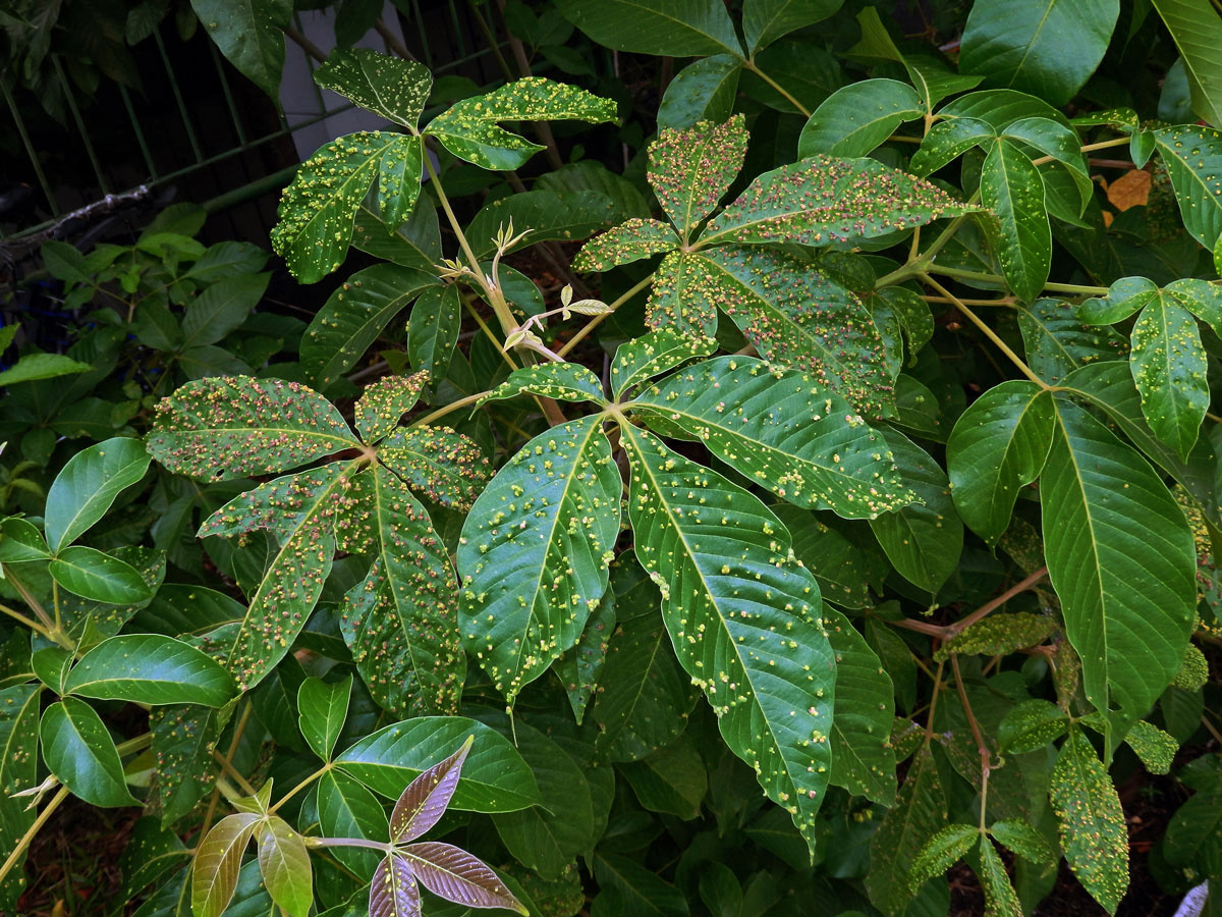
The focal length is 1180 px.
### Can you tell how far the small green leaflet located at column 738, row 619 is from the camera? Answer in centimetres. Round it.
36 centimetres

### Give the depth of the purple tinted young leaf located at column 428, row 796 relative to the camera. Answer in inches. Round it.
14 inches

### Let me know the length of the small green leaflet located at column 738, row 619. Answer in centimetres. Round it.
14 centimetres

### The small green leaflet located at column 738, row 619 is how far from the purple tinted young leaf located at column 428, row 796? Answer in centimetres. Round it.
11 centimetres

